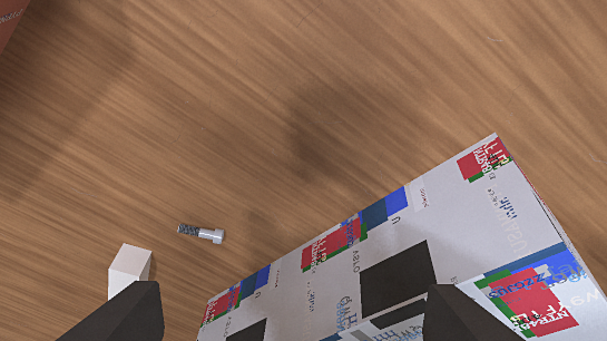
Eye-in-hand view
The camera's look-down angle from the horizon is 54°.
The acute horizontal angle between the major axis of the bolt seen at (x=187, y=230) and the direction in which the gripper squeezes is 12°.
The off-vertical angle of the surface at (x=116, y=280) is 90°.
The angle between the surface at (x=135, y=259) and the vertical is 0°.
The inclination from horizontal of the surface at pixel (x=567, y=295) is 0°.
